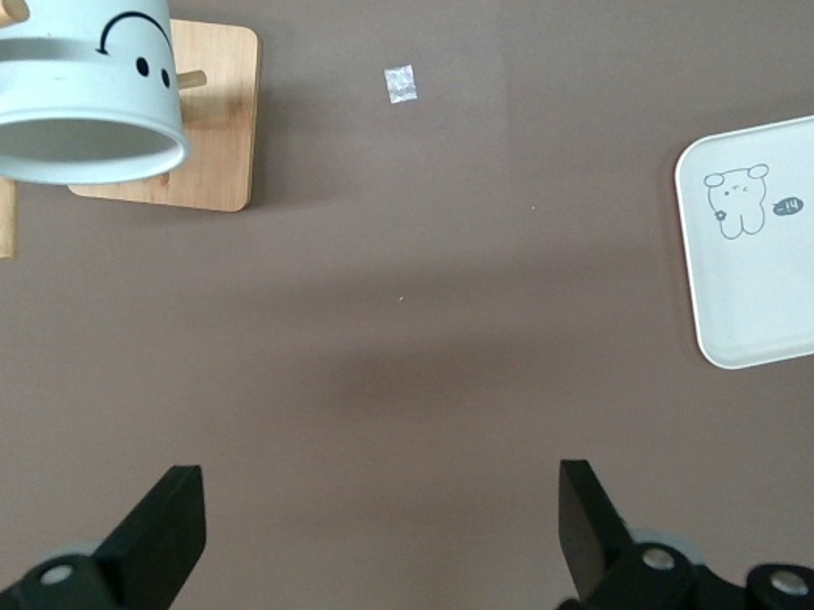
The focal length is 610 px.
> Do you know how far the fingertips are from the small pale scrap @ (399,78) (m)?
0.422 m
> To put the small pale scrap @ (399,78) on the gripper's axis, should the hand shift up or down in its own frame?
up
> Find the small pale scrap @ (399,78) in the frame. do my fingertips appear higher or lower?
lower
